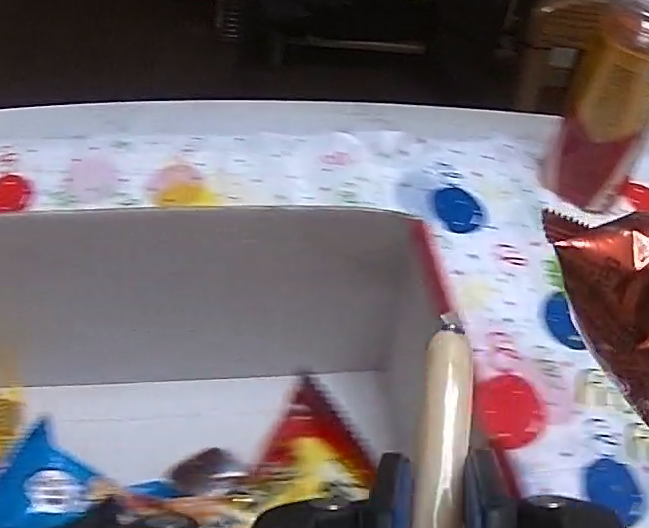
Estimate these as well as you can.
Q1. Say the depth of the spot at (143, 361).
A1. Roughly 14.5 in.

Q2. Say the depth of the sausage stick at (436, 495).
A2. Roughly 5.1 in.

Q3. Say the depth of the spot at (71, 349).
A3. Roughly 14.0 in.

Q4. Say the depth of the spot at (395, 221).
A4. Roughly 13.2 in.

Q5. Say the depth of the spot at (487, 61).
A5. Roughly 77.6 in.

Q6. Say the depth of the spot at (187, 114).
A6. Roughly 22.5 in.

